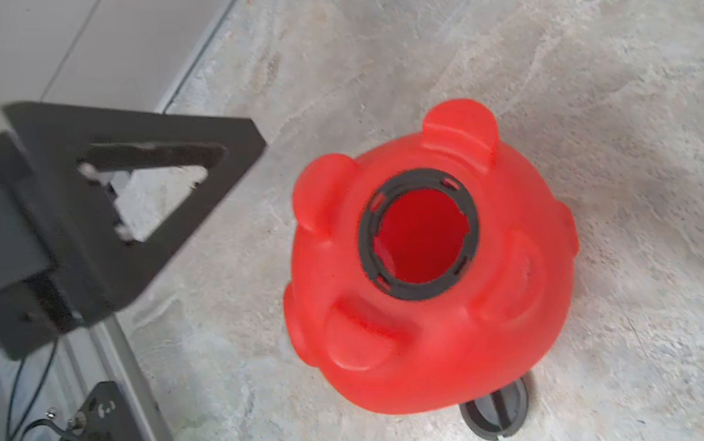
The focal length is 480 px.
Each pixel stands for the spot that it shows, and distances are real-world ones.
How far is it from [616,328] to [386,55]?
0.694ft

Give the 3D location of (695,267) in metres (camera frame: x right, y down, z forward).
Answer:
(0.151, 0.020, 0.185)

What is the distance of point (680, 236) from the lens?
0.190m

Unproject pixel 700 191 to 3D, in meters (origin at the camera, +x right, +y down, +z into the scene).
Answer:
(0.157, -0.012, 0.188)

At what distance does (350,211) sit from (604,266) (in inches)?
4.94

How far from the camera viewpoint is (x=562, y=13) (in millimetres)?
245

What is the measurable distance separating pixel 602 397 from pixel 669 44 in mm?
162

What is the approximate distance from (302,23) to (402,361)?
0.287 m

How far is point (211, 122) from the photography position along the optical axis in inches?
8.58

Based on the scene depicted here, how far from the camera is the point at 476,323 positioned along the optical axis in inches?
5.91

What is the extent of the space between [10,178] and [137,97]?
38.0cm

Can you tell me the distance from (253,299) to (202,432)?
89mm

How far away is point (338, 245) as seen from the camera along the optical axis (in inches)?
6.92

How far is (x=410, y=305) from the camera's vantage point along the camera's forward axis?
15.9 centimetres

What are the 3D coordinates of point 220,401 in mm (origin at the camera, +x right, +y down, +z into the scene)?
(-82, 112, 348)

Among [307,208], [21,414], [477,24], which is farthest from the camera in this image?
[21,414]

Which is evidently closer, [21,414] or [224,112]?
[224,112]

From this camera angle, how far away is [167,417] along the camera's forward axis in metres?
0.378

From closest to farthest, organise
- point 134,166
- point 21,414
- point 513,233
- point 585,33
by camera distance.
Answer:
point 513,233 → point 134,166 → point 585,33 → point 21,414

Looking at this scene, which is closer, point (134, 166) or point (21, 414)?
point (134, 166)

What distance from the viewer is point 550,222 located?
6.26 inches

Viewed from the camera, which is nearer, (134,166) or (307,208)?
(307,208)

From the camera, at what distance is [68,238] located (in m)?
0.181
